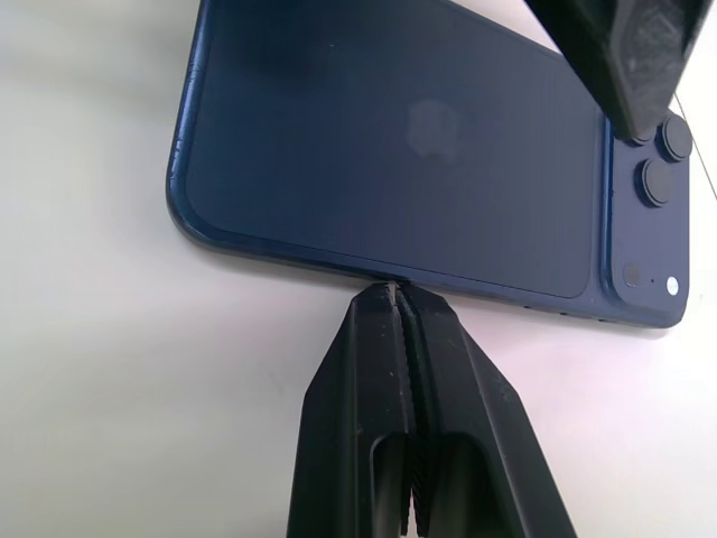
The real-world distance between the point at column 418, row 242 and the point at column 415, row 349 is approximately 0.040 m.
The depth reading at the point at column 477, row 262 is 0.110 m.
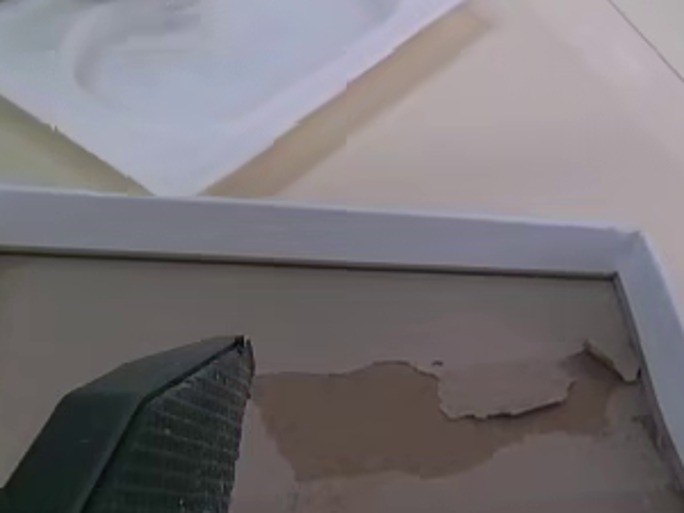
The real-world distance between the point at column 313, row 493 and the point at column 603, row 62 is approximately 0.229 m.
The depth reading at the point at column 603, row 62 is 0.356 m.
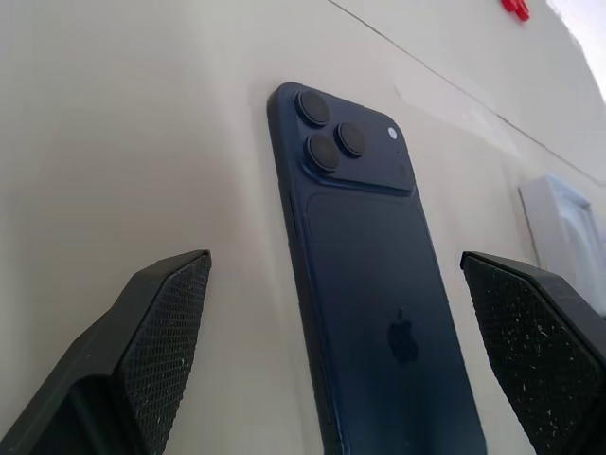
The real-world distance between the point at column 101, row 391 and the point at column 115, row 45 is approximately 0.101 m.
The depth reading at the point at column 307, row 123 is 0.140 m.
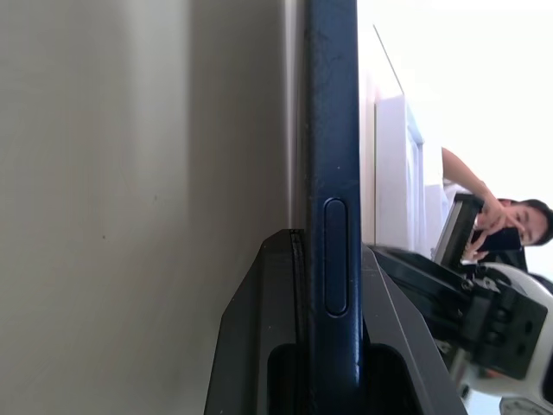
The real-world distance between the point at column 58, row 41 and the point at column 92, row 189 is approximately 0.032 m.
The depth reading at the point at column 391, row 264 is 0.143 m.
